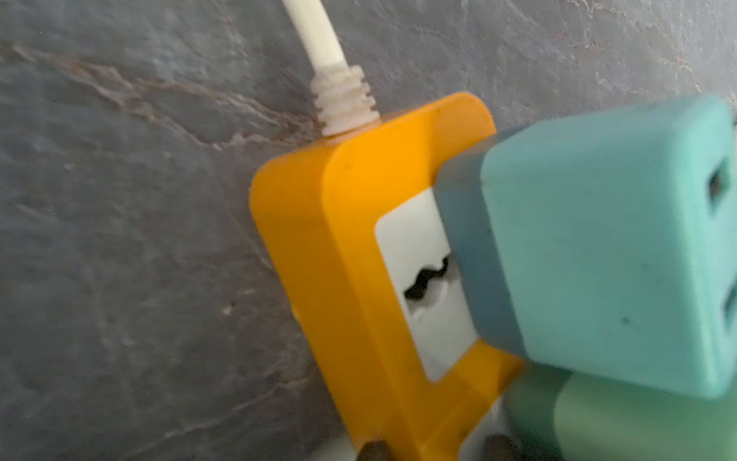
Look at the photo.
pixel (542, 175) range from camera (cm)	6.4
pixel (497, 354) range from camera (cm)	9.4
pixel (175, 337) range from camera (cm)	8.8
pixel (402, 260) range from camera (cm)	8.0
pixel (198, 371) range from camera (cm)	9.1
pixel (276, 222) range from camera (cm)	8.6
